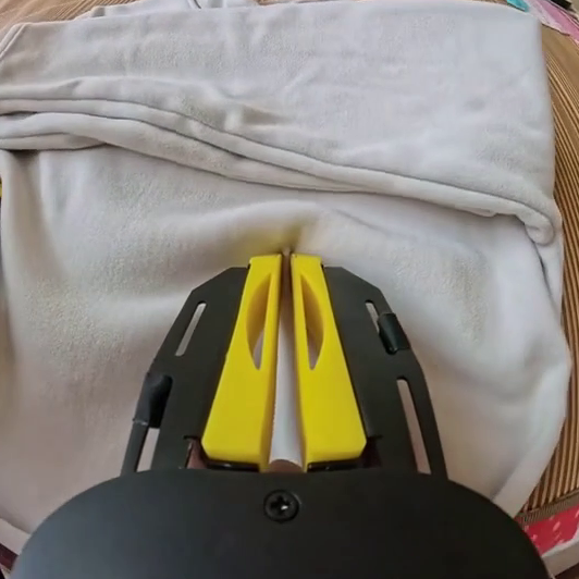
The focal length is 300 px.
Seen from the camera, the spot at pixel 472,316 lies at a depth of 6 inches.
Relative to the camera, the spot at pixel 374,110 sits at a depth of 6 inches.
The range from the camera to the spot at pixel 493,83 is 5 inches.
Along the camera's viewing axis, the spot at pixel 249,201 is 6 inches out.
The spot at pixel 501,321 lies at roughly 6 inches from the camera.
